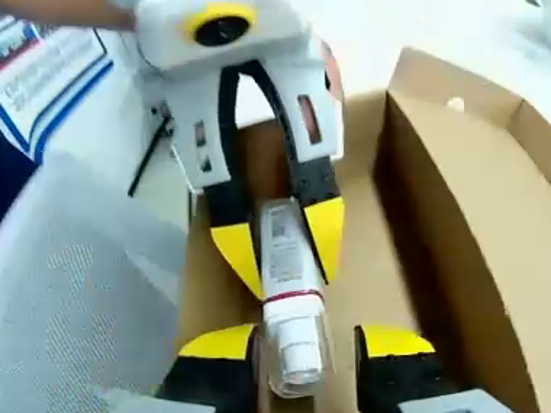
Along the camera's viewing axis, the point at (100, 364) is 20cm out.
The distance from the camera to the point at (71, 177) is 24cm.
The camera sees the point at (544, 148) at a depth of 19cm.
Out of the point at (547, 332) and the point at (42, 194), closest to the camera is the point at (547, 332).
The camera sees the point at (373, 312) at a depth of 20cm.
